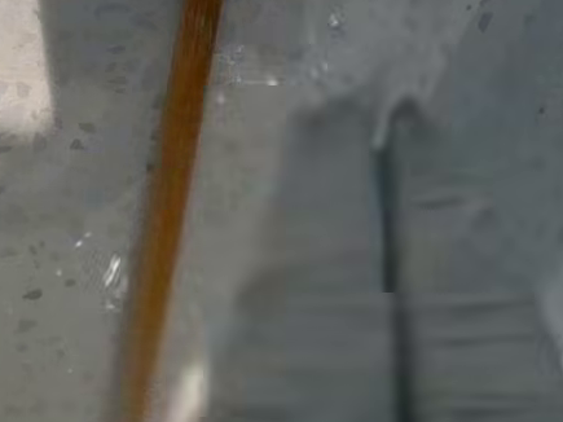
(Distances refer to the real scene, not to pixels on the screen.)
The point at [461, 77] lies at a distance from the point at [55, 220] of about 7.8 centimeters.
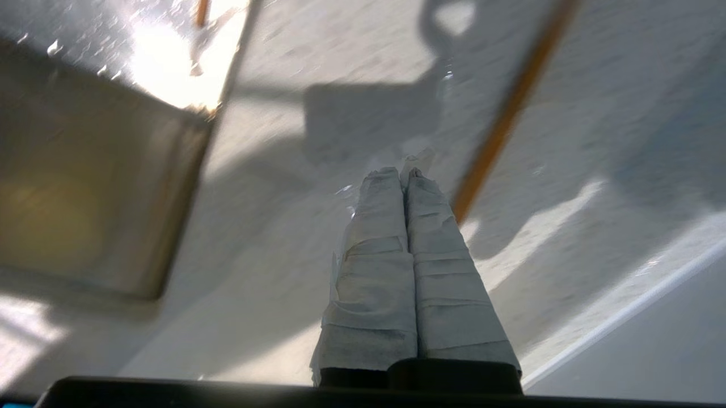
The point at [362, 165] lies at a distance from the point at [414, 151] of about 2.2 centimeters.
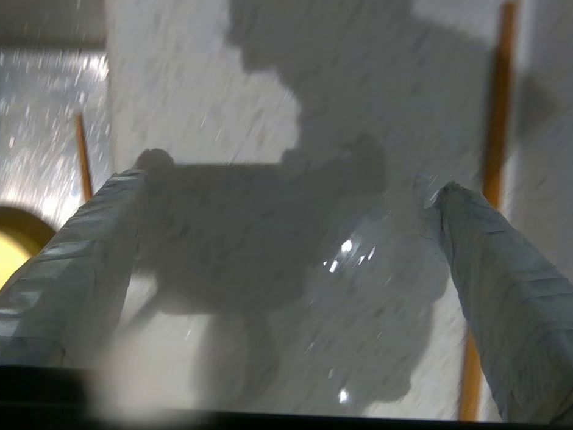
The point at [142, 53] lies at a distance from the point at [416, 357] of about 15.7 centimeters.
